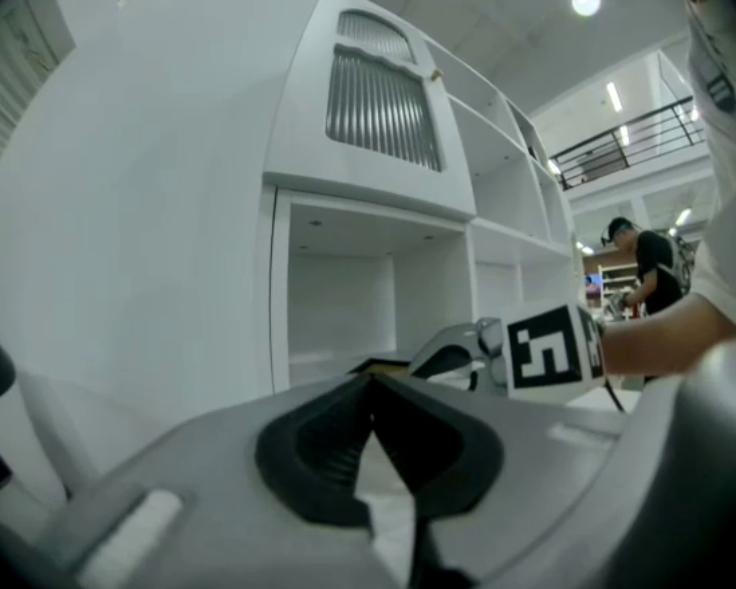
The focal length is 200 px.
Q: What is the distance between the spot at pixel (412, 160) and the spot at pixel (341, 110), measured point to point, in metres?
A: 0.122
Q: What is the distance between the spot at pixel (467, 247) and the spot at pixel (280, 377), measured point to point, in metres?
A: 0.321
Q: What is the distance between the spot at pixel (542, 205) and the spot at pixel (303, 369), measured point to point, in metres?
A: 0.861
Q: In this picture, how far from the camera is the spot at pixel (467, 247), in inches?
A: 12.2
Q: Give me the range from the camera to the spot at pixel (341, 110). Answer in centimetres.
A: 20.8
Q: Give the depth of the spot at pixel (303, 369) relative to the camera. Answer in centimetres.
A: 40.8
